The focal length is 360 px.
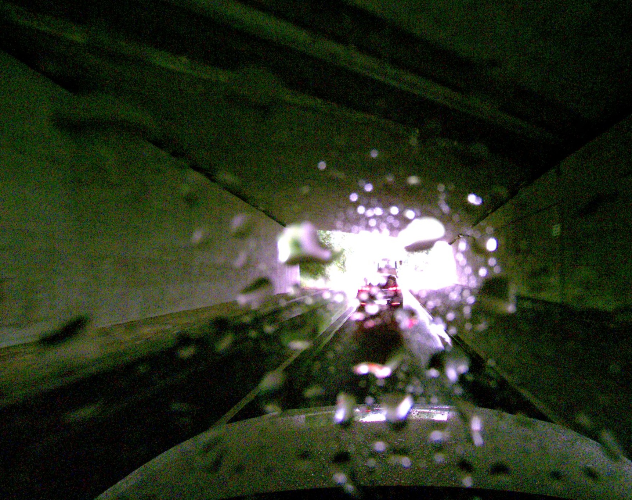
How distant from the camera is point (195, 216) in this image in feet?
49.9

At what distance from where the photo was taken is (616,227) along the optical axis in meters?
8.74

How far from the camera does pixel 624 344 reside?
5.33 metres

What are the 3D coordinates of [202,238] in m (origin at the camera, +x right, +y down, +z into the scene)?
(-4.42, -0.42, 15.64)

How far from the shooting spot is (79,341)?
29.0 ft

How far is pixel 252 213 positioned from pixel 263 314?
8.52 metres

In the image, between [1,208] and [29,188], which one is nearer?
[1,208]

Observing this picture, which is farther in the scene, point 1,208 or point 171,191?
point 171,191

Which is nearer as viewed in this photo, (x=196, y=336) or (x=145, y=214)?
(x=196, y=336)

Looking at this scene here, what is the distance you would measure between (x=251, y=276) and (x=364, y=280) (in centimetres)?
973

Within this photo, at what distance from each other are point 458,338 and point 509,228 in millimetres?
12685

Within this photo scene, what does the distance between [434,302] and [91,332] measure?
11966 mm

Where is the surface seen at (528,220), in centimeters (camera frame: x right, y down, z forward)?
(967, -133, 1484)

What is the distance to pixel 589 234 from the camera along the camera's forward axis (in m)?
10.0

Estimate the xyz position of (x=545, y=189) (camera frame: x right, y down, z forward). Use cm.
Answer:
(927, -246, 1312)

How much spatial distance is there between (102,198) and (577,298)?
1473 centimetres

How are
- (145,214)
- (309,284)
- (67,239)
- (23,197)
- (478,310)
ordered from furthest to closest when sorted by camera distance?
(309,284), (145,214), (478,310), (67,239), (23,197)

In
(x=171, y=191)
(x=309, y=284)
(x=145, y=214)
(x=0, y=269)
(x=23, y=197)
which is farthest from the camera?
(x=309, y=284)

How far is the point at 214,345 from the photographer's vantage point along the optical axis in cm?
821

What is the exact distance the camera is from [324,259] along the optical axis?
3818 centimetres

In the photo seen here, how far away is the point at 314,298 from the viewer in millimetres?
20943

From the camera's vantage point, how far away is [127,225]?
11.5 metres

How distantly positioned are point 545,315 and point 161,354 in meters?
9.63
